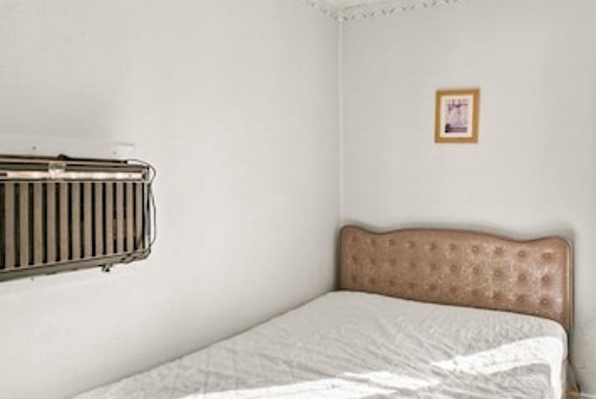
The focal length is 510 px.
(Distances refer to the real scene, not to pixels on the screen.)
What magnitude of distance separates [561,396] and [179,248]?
6.30 feet

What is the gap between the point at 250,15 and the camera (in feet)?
9.05

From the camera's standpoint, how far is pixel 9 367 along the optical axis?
184 cm

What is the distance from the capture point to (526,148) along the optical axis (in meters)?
2.81

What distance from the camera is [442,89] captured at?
122 inches

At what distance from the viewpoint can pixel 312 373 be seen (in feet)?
6.82

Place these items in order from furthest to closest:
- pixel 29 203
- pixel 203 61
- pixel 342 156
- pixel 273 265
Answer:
pixel 342 156, pixel 273 265, pixel 203 61, pixel 29 203

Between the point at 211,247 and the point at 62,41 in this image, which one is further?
the point at 211,247

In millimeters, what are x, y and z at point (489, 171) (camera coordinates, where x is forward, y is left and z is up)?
(2943, -1151, 167)

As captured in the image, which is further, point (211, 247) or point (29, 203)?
point (211, 247)

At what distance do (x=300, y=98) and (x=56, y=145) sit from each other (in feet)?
5.17

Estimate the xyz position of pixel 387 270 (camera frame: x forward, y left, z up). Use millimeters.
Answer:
(3246, -584, -453)

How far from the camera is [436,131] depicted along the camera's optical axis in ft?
10.3

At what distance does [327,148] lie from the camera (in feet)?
11.2

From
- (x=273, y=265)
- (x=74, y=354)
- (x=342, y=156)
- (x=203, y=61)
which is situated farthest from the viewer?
(x=342, y=156)

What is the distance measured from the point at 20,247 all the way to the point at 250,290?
4.30ft

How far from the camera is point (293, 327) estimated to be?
264 centimetres

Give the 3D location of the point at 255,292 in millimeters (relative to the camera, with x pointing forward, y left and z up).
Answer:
(2832, 216, -499)

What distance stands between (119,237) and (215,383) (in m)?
0.65

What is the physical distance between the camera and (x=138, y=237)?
6.74 feet

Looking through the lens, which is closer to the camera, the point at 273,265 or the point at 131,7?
the point at 131,7

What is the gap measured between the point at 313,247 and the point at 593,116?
5.95 ft

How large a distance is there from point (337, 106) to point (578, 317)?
6.57ft
